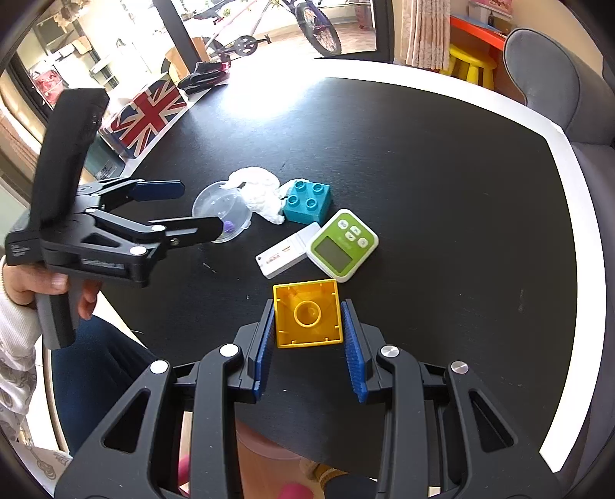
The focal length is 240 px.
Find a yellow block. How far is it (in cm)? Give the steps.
Pixel: (308, 318)
Endpoints: (304, 282), (310, 346)
Apparent size = √((310 − 304)² + (346 − 282)²) = 64 px
Physical size ≈ 3.1 cm
Depth = focal length × physical size ÷ apparent size = 240 × 3.1 ÷ 64 = 11.6 cm
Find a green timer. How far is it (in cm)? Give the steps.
Pixel: (342, 245)
Endpoints: (321, 268), (363, 222)
Apparent size = √((363 − 321)² + (268 − 222)²) = 62 px
Physical size ≈ 4.7 cm
Depth = focal length × physical size ÷ apparent size = 240 × 4.7 ÷ 62 = 18.2 cm
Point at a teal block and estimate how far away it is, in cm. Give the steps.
Pixel: (308, 201)
Endpoints: (303, 223), (312, 182)
Apparent size = √((312 − 303)² + (223 − 182)²) = 42 px
Physical size ≈ 3.5 cm
Depth = focal length × physical size ÷ apparent size = 240 × 3.5 ÷ 42 = 20.0 cm
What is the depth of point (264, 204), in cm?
19.5
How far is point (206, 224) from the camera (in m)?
0.14
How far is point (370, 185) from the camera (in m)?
0.20
